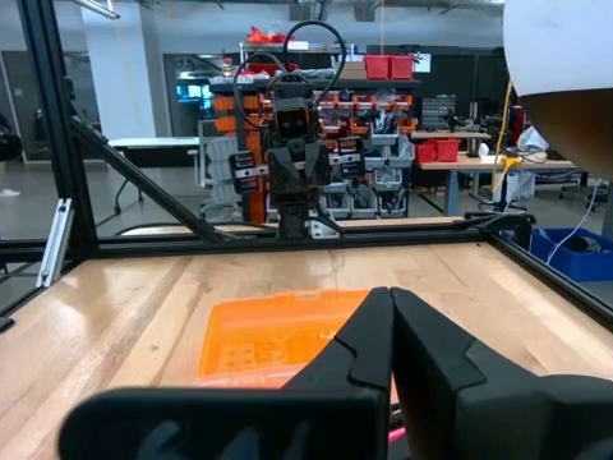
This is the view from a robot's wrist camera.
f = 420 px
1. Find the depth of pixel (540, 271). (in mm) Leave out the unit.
586
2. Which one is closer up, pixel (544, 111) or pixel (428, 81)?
pixel (544, 111)
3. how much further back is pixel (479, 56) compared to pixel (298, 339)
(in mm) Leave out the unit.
3674
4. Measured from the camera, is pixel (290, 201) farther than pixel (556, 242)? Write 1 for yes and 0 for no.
0
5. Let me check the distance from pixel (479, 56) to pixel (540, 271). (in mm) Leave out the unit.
4262
